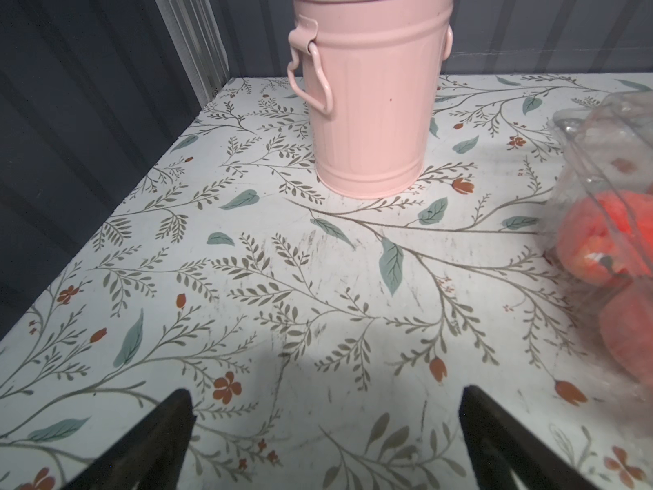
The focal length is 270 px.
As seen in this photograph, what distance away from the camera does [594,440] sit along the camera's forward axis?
4.54 inches

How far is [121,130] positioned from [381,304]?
33.4 centimetres

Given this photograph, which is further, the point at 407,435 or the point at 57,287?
the point at 57,287

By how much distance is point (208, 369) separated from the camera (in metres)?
0.149

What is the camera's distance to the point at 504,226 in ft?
0.602

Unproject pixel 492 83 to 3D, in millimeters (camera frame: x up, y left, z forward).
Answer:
(160, -176, 292)

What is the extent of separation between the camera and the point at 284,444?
4.97 inches

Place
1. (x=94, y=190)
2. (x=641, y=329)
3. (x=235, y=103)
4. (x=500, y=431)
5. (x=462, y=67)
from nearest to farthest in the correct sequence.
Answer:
(x=500, y=431) → (x=641, y=329) → (x=94, y=190) → (x=235, y=103) → (x=462, y=67)

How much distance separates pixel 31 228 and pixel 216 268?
18.9 centimetres

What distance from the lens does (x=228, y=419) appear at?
134mm

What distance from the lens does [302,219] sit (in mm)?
206

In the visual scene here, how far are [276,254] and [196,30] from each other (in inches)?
13.74

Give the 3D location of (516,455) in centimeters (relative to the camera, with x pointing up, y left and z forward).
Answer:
(-4.9, -4.7, 6.9)

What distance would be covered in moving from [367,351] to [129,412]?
0.127m

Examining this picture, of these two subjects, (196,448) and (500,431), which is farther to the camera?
(196,448)

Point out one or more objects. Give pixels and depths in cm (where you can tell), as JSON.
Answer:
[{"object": "strawberry box", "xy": [631, 237]}, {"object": "pink pail", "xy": [374, 107], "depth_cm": 16.0}]

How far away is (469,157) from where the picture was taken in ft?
0.746

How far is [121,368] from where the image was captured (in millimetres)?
154
